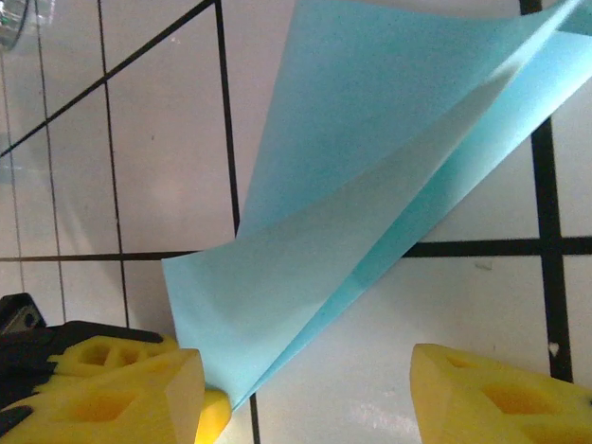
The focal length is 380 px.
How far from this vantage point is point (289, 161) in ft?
0.409

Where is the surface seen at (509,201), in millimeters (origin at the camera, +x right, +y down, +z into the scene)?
(48, -5, 84)

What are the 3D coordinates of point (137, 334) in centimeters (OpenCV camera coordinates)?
(-6.6, 4.7, 15.5)

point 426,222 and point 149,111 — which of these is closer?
point 426,222

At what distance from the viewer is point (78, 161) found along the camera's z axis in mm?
238

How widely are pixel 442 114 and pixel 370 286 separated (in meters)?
0.050

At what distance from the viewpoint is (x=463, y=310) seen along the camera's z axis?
9.1 cm

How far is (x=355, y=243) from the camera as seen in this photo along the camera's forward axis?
110 mm

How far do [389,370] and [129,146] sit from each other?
16.6cm

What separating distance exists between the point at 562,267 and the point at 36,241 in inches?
13.78

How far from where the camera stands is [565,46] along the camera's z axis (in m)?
0.075

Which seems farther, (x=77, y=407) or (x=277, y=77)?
(x=277, y=77)

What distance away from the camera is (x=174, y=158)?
0.553ft

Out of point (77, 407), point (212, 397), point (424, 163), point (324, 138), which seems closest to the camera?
point (77, 407)

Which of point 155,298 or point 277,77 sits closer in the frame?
point 277,77

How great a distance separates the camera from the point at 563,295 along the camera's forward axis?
0.257 ft

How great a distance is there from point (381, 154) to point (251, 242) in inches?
2.28

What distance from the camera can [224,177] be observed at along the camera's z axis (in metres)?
0.147

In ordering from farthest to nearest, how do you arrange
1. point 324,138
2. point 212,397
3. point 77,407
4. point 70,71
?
point 70,71 > point 212,397 > point 324,138 > point 77,407

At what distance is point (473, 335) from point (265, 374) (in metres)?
0.077

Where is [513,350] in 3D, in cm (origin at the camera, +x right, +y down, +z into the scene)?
(5.0, 3.0, 8.5)

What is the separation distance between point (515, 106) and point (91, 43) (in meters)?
0.230

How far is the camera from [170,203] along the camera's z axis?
17.2 centimetres
